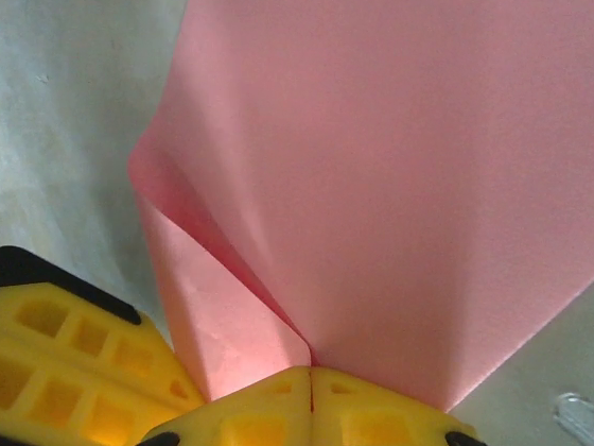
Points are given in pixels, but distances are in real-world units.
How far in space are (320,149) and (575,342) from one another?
0.173 ft

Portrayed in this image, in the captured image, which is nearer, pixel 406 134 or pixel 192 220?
pixel 406 134

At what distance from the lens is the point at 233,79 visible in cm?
9.3

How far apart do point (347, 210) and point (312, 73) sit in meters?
0.027

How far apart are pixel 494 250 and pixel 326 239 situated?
32 millimetres

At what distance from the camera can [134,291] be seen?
13.7 cm

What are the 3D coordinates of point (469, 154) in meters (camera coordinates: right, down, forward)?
(0.027, -0.011, 0.064)

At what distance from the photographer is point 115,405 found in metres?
0.095

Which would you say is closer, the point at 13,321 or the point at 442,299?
the point at 442,299

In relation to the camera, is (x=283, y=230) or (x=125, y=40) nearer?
(x=283, y=230)

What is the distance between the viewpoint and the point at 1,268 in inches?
4.00

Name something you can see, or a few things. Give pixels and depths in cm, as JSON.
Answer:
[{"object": "paper", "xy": [416, 163], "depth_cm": 6.9}]

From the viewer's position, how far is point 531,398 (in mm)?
64

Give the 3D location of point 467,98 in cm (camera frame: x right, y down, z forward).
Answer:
(2.6, -1.9, 6.3)

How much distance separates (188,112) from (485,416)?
91 millimetres

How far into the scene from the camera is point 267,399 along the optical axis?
0.074 meters

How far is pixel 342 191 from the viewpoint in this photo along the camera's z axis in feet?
0.261

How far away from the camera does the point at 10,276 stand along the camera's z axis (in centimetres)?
10.1
